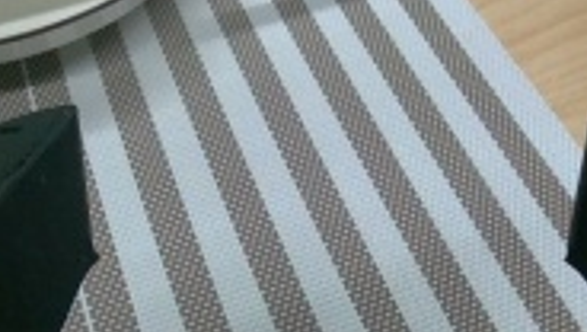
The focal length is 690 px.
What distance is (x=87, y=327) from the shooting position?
184 mm

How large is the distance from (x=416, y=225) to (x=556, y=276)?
0.141 ft

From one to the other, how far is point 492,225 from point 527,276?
0.018 metres

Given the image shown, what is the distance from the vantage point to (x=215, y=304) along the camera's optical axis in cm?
19.0

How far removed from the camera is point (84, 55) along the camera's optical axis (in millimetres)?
238

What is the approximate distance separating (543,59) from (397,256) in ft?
0.336

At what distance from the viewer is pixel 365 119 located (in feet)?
0.755

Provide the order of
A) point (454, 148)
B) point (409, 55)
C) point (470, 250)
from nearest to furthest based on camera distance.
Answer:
point (470, 250)
point (454, 148)
point (409, 55)

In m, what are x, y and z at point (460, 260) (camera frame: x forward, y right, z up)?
(0.202, 0.049, -0.028)

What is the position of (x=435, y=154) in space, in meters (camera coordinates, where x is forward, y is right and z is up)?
(0.223, 0.046, 0.003)

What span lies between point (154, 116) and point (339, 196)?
0.066 meters

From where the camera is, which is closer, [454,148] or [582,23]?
[454,148]

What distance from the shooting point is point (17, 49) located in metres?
0.205

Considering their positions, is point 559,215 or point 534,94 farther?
point 534,94

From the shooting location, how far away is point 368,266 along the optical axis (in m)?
0.199

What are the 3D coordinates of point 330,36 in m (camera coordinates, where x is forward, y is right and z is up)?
(0.251, 0.013, 0.046)

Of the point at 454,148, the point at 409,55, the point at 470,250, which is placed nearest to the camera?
the point at 470,250

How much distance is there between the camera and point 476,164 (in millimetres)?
222

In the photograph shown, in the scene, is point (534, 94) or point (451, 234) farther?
point (534, 94)

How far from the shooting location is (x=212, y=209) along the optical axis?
0.679ft

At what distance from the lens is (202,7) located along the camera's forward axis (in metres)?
0.255

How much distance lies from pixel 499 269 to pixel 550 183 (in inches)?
1.48

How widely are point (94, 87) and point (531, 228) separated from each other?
147 mm
